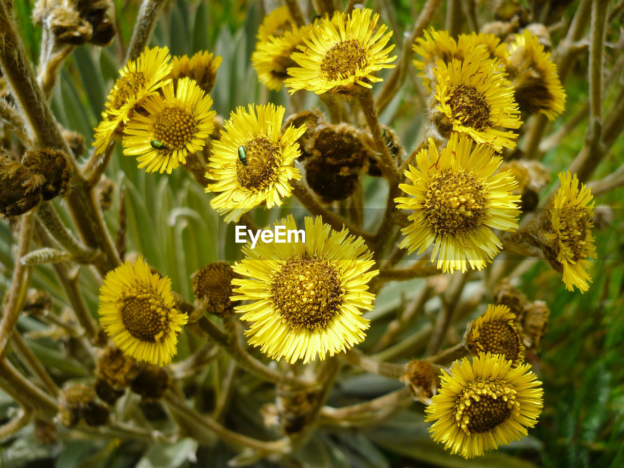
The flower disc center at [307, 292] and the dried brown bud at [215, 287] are 1 inch apart.
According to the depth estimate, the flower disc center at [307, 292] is 8 inches from the camera.
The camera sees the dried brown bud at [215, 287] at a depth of 8 inches.
